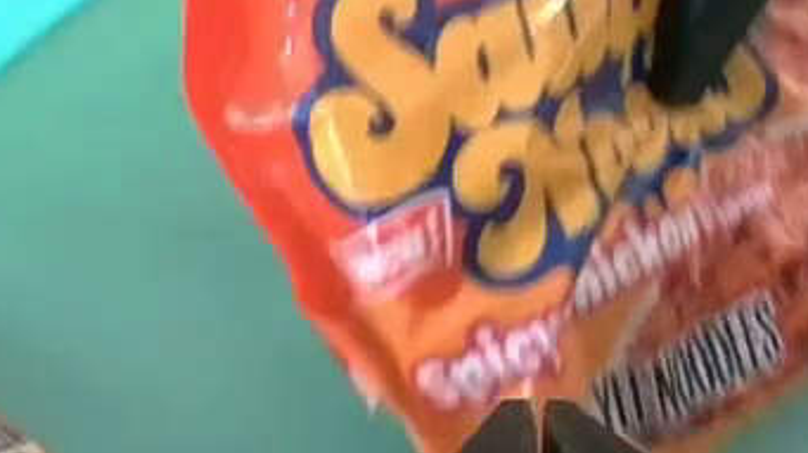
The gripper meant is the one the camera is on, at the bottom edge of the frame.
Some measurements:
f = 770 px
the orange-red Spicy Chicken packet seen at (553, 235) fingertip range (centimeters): 3.0
